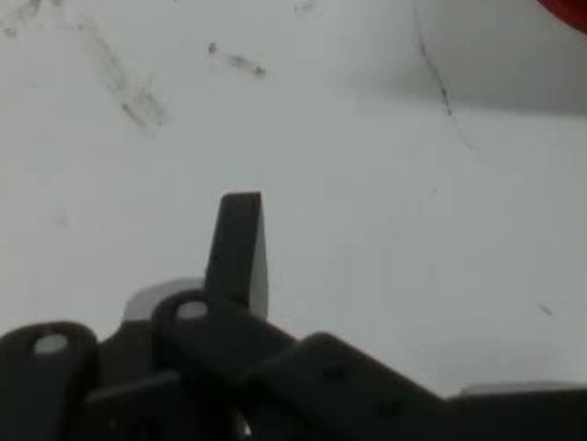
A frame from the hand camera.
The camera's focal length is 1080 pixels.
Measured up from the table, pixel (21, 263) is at 0.0 centimeters.
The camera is 28.6 centimeters above the table.
